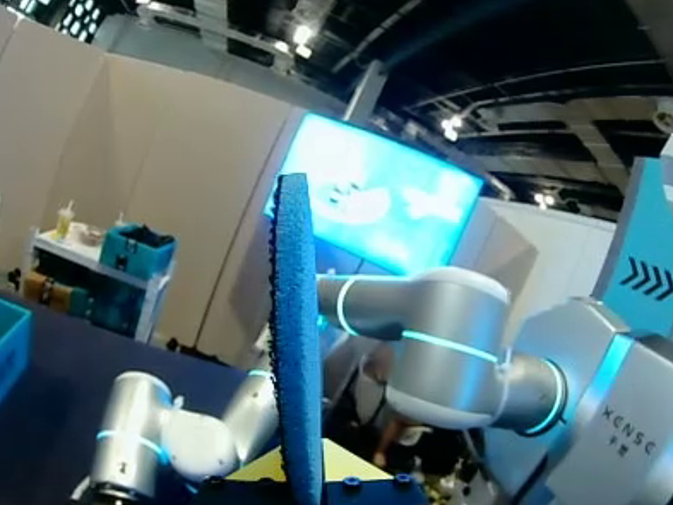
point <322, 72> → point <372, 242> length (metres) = 5.36
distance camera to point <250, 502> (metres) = 0.07
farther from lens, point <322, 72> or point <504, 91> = point <322, 72>
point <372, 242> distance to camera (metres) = 1.90
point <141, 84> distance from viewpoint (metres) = 2.03
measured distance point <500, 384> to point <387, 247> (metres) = 1.50
